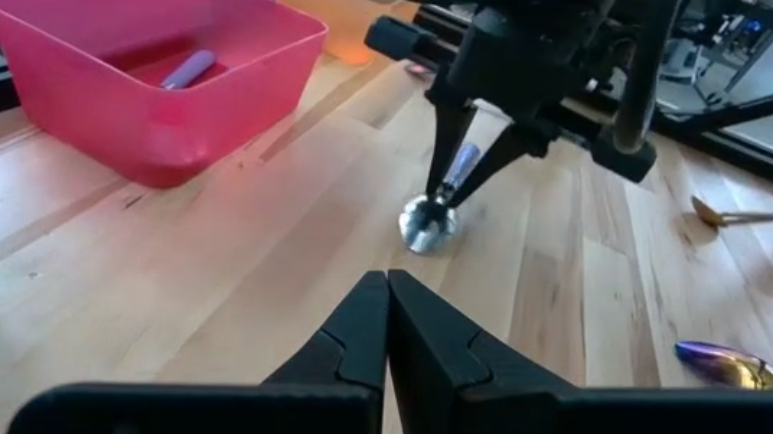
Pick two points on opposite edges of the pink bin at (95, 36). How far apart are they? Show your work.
True span ≈ 18.5 cm
Edge pixels: (21, 96), (313, 63)
Span in the image = √((313 − 21)² + (96 − 63)²) = 294 px
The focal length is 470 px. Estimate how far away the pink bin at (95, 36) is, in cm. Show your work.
Depth = focal length × true span / span in the image = 470 × 18.5 / 294 = 29.6 cm
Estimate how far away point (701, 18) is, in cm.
156.2
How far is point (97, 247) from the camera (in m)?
0.219
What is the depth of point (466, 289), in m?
0.271
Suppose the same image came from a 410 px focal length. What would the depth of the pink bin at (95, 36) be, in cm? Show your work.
Depth = focal length × true span / span in the image = 410 × 18.5 / 294 = 25.8 cm
